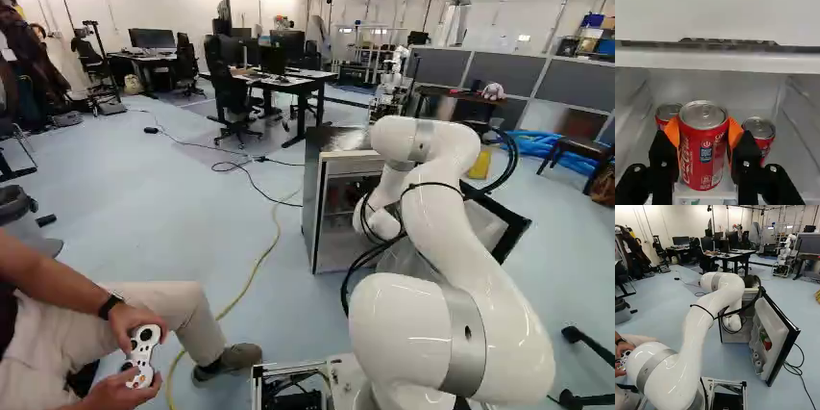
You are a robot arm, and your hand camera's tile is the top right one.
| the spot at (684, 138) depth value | 14.5 cm |
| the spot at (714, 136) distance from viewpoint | 14.2 cm |
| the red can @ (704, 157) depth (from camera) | 14.9 cm |
